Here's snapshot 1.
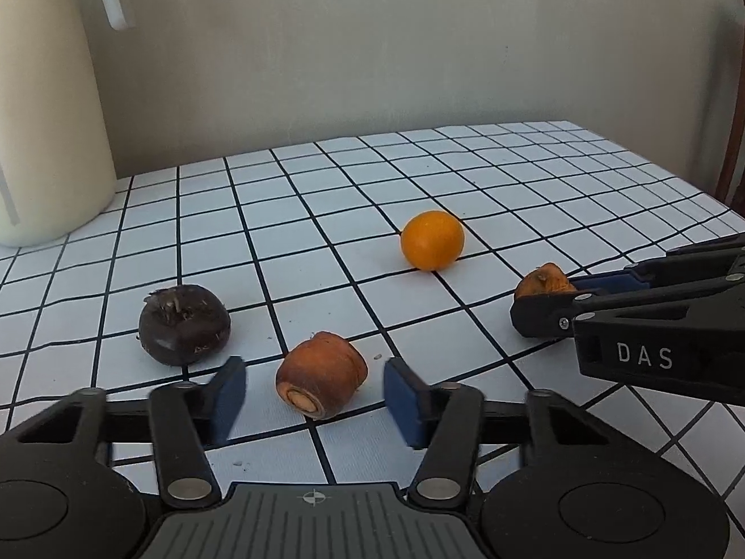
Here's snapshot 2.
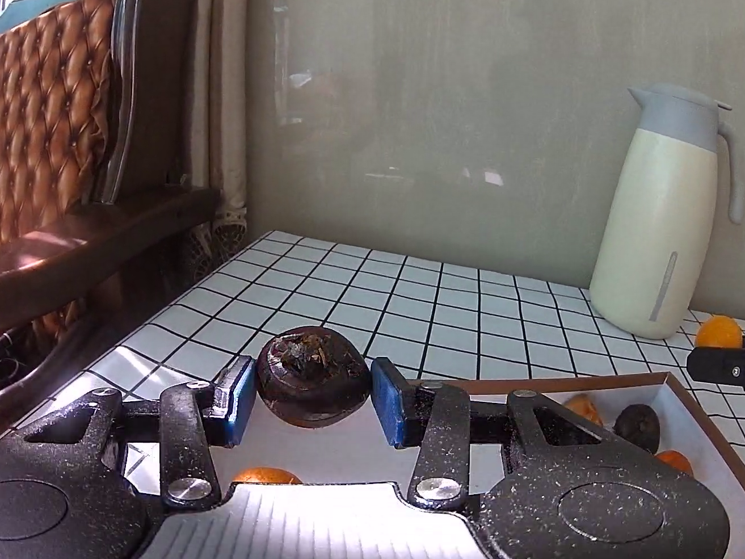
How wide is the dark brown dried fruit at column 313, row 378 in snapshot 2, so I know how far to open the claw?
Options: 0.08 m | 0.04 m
0.04 m
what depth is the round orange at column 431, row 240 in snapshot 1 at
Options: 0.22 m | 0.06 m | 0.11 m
0.22 m
